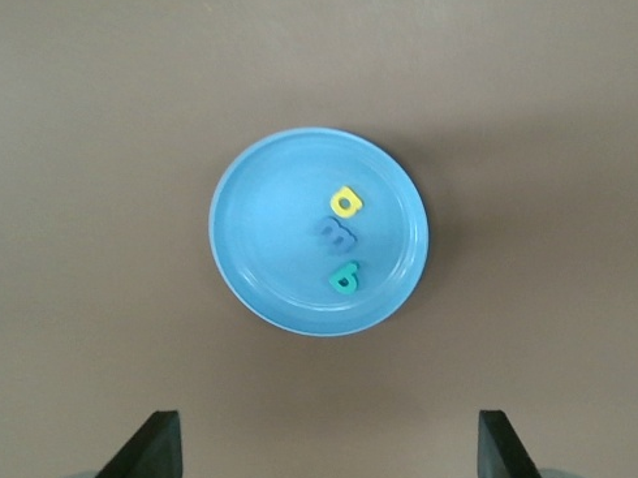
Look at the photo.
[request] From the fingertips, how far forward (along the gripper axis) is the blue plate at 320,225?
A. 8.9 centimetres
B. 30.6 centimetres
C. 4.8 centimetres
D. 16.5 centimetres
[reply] B
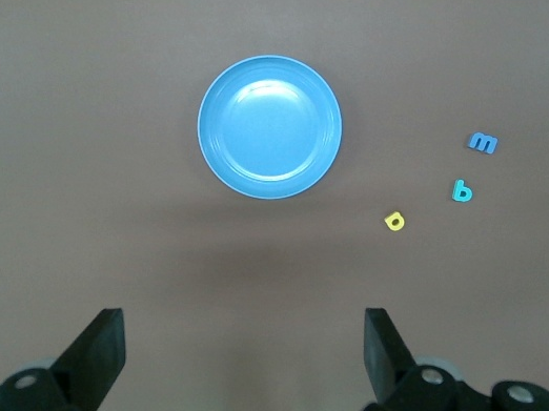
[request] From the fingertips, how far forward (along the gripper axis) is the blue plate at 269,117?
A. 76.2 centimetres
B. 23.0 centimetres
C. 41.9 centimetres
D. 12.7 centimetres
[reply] C
